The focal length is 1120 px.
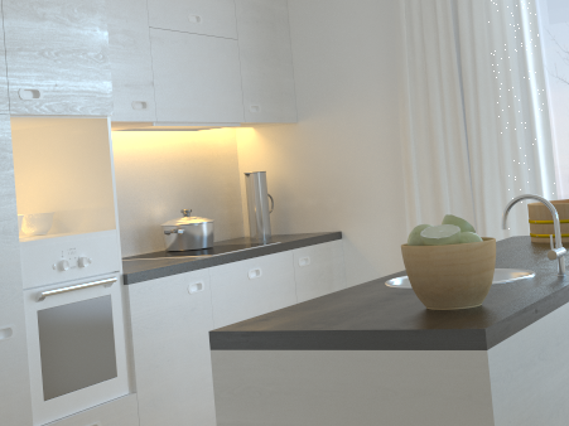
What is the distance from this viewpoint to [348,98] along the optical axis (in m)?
5.92

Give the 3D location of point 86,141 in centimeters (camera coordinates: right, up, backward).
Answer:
(-76, 27, -424)

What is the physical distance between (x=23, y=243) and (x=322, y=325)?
168 cm

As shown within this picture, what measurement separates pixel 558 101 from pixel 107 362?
8.79ft

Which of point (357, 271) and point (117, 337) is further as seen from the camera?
point (357, 271)

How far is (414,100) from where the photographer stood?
5.70 meters

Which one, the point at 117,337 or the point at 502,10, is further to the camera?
the point at 502,10

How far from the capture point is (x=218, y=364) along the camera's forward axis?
2.39 metres

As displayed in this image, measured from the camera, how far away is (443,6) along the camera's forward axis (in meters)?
5.59

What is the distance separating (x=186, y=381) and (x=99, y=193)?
868 mm

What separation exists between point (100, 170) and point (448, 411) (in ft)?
7.66

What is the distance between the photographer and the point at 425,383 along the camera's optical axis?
7.18ft

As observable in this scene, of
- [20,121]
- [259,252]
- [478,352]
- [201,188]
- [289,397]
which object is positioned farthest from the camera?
[201,188]

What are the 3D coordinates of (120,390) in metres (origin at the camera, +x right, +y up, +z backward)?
(-0.61, -0.65, -4.17)

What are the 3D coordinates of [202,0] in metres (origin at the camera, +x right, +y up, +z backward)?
(-0.39, 1.01, -5.23)

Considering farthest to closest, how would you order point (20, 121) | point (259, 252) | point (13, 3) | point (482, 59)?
point (482, 59) → point (259, 252) → point (20, 121) → point (13, 3)

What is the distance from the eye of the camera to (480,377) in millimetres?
2139

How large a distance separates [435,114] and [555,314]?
10.2ft

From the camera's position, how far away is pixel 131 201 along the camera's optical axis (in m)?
5.29

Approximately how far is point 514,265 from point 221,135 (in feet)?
9.86

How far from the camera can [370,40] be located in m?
5.85

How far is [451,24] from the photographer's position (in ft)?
18.3

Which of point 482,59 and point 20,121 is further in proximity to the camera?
point 482,59
